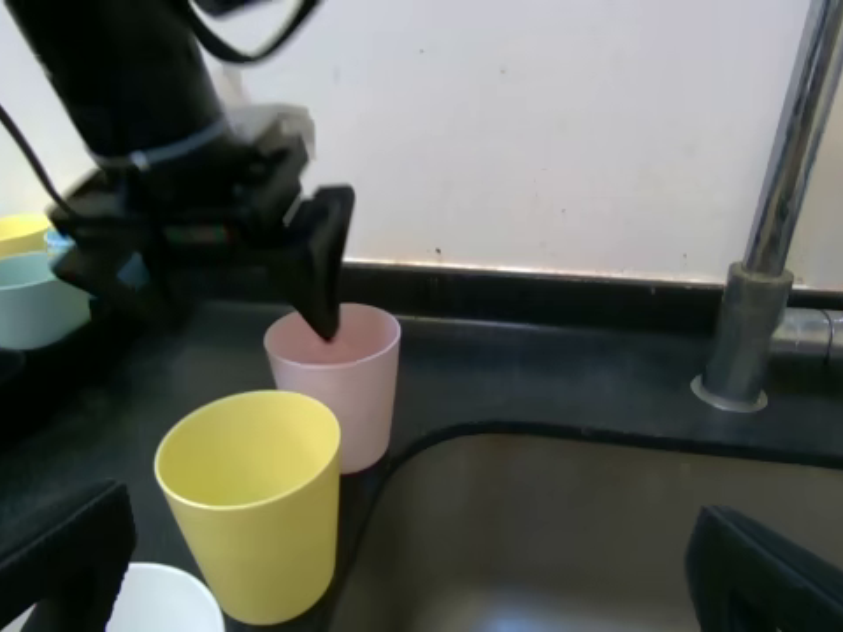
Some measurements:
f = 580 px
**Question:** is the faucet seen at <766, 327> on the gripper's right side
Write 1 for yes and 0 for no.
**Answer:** 1

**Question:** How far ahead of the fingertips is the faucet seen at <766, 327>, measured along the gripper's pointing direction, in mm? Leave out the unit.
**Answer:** 249

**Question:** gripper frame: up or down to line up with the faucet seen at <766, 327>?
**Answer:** down

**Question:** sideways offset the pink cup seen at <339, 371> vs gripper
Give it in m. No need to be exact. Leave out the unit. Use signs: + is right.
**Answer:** -0.04

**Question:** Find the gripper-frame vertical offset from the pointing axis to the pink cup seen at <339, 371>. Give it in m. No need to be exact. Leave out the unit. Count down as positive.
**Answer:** 0.09

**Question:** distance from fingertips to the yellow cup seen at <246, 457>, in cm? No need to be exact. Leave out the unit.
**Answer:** 20

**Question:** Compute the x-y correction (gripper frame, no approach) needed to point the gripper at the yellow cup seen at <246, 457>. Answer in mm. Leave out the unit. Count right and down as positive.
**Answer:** -83, 115

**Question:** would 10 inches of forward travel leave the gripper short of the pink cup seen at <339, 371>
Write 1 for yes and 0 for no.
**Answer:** 0

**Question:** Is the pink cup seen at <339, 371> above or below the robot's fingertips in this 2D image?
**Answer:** above

